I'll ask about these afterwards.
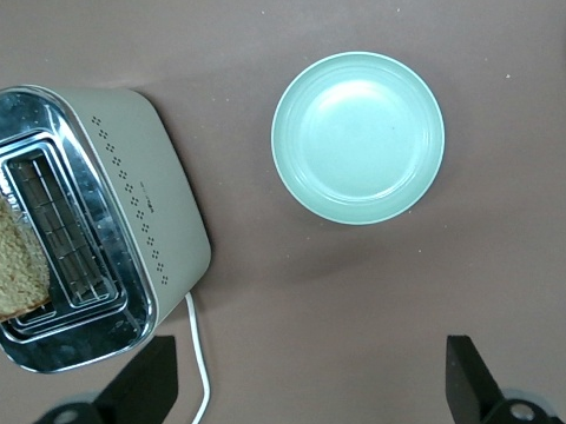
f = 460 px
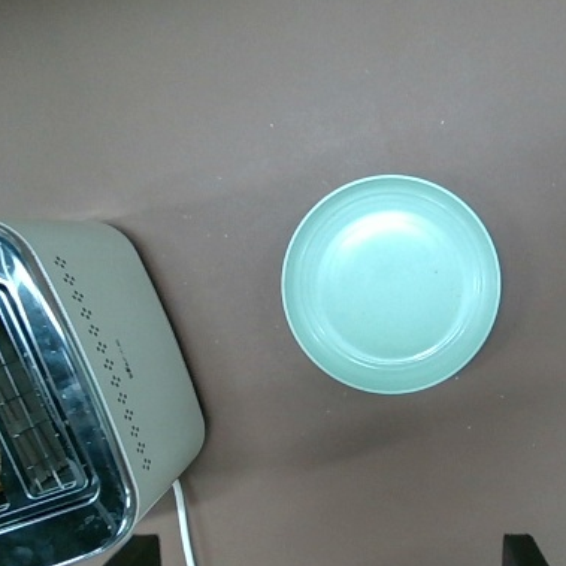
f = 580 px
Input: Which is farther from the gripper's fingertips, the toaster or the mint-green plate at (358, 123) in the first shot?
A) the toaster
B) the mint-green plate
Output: B
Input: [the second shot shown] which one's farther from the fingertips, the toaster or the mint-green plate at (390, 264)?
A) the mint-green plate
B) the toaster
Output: A
